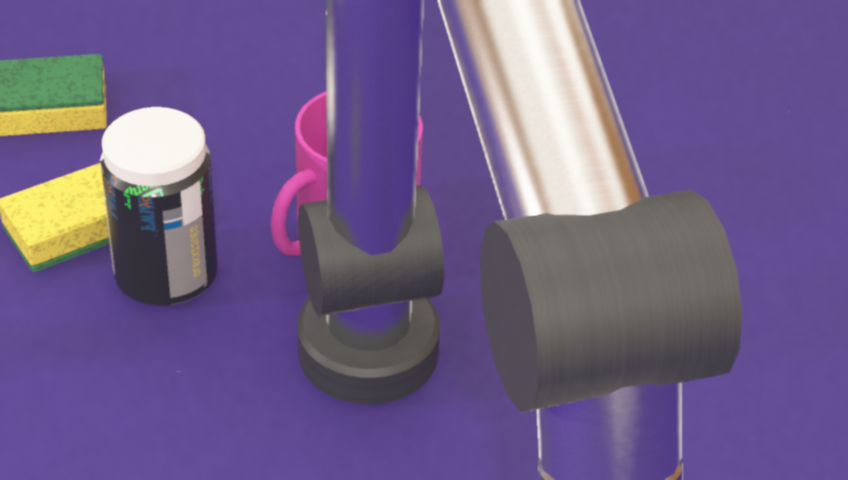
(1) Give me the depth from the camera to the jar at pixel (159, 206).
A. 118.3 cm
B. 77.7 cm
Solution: A
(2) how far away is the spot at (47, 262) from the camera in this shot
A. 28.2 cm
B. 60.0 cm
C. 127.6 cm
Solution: C
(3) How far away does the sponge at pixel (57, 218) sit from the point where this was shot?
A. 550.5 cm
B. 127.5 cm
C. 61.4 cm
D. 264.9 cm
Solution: B
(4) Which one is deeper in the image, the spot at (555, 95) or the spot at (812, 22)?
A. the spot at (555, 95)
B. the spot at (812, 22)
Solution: B
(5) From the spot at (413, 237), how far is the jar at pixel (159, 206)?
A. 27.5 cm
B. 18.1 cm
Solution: B
